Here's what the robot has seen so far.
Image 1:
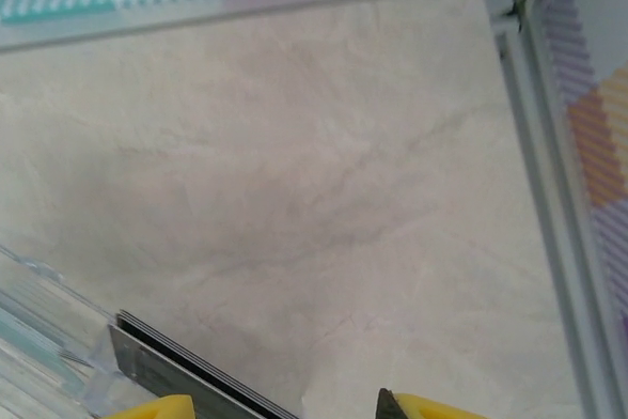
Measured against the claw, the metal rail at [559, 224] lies right.
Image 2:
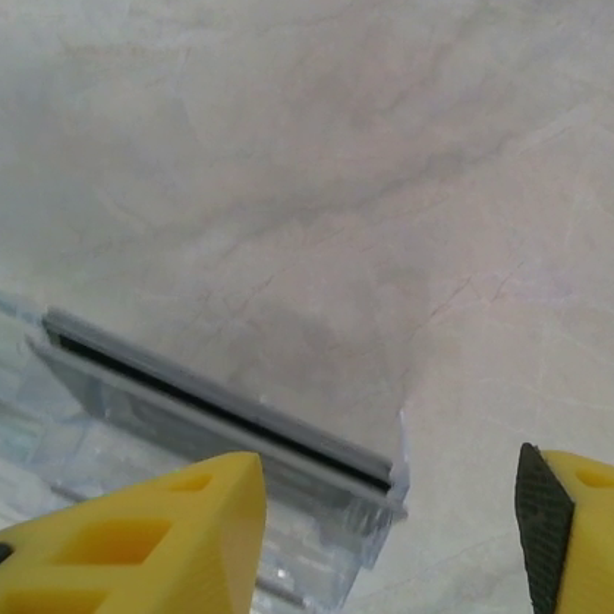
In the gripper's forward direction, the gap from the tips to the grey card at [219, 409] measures 3.5 cm.
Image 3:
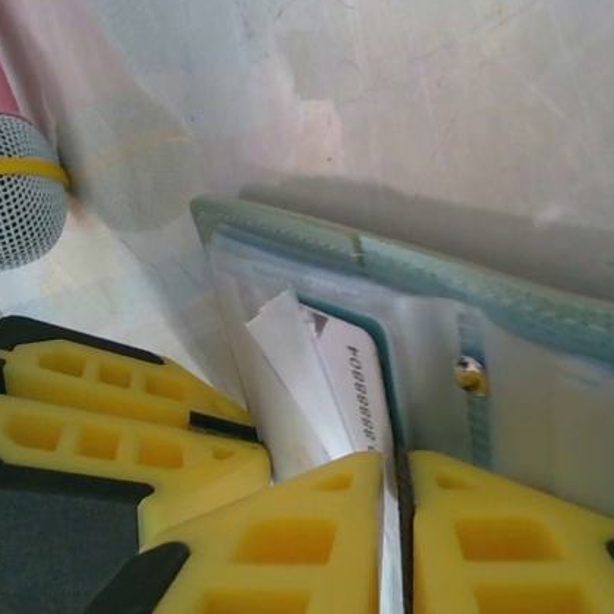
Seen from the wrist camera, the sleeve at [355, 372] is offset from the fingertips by 0.7 cm to the left.
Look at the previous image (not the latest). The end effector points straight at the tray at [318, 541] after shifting 2.9 cm to the left and 13.3 cm down.
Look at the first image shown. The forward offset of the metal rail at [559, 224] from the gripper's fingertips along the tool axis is 20.3 cm.
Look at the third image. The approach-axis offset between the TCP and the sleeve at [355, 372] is 1.5 cm.
